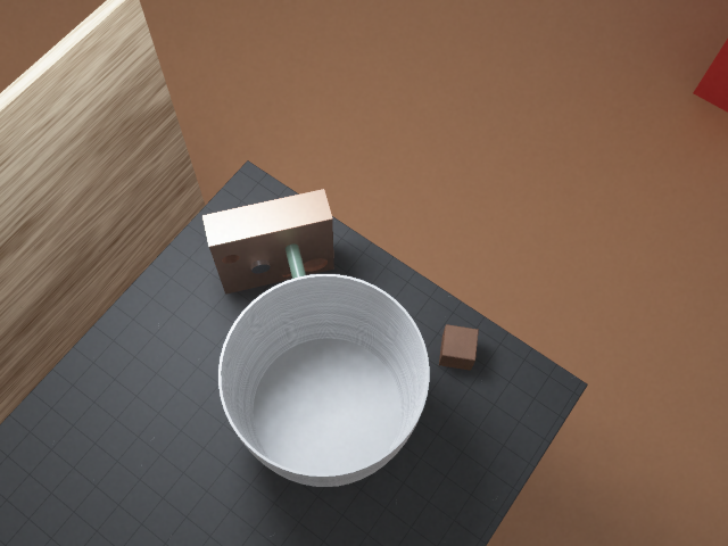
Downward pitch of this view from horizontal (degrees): 65
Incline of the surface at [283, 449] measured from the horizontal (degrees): 0
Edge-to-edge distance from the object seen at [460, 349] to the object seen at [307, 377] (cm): 5
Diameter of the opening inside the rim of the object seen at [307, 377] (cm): 24
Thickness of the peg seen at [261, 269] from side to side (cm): 3
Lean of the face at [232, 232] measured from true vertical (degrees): 90
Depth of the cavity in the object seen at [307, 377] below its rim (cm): 17
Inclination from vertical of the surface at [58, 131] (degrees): 0
